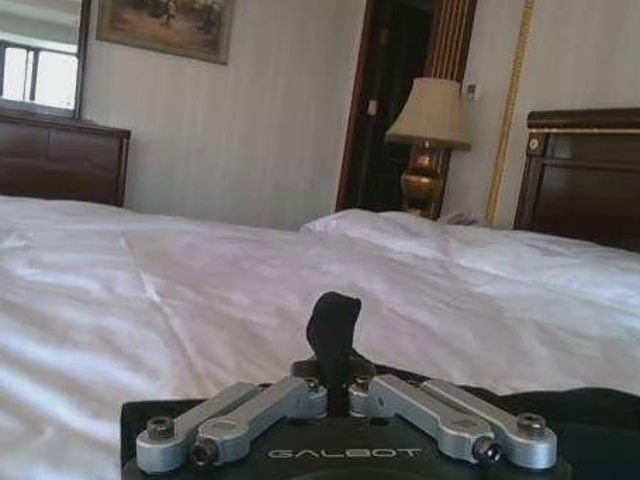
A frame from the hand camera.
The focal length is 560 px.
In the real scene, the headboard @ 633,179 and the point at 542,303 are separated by 4.3 ft, point to point.
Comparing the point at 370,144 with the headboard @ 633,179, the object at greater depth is the point at 370,144.
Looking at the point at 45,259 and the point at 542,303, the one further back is the point at 542,303.
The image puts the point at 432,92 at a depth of 8.8 ft.
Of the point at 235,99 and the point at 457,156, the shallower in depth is the point at 457,156.
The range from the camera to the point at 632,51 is 7.1 ft.
